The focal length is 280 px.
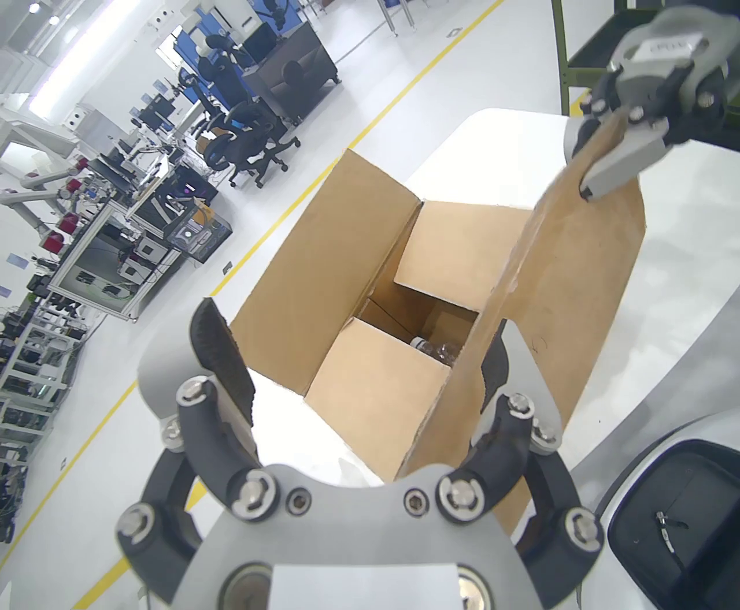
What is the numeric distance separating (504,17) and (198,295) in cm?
350.4

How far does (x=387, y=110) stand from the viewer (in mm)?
2224

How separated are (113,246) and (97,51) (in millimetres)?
3460

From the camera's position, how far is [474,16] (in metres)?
2.243

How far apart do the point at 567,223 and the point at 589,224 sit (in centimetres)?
2.6

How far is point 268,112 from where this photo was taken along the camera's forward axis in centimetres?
283.8

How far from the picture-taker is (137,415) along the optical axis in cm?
218.0

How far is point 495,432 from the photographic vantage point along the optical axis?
2.90 inches

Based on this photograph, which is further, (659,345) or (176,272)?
(176,272)

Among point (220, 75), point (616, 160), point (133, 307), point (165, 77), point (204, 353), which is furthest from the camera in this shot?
point (165, 77)

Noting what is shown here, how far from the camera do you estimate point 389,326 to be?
40.1cm

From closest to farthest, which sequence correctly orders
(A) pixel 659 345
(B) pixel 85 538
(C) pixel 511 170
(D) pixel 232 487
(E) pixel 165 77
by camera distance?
(D) pixel 232 487, (A) pixel 659 345, (C) pixel 511 170, (B) pixel 85 538, (E) pixel 165 77

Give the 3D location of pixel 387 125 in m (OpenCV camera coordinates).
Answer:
(0.217, -1.418, 2.105)

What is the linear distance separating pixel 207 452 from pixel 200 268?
3.161m

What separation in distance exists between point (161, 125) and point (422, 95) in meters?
4.193

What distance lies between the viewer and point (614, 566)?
1.344 feet

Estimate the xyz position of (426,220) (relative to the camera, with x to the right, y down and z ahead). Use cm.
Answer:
(8.9, -11.7, 36.9)

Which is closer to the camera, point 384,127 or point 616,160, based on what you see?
point 616,160

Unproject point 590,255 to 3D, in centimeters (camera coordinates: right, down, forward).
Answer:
(16.5, -3.8, 19.0)

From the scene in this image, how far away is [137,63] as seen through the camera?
388.2 cm

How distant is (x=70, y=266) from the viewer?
101.60 inches

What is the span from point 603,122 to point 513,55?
7.806 feet

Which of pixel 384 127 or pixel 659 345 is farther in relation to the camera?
pixel 384 127
